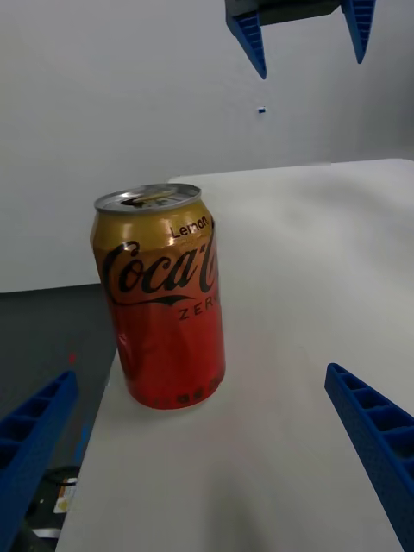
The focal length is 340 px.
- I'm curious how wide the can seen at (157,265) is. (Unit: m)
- About 0.058 m.
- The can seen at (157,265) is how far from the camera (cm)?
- About 15.3 cm.
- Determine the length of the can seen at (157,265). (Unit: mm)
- About 127 mm.
